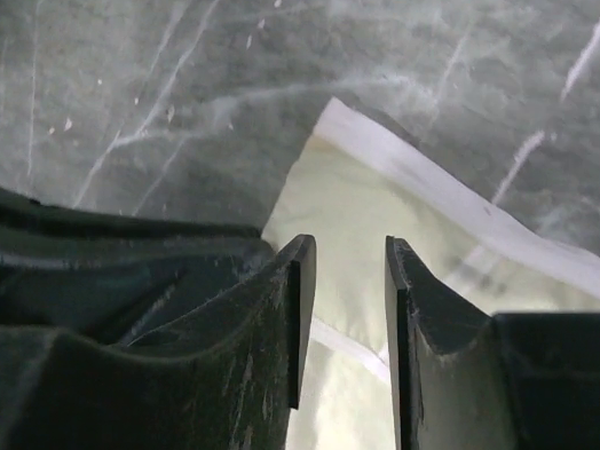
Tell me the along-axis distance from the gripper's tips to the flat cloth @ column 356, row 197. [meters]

0.037 meters.

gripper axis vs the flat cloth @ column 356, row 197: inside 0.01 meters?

No.

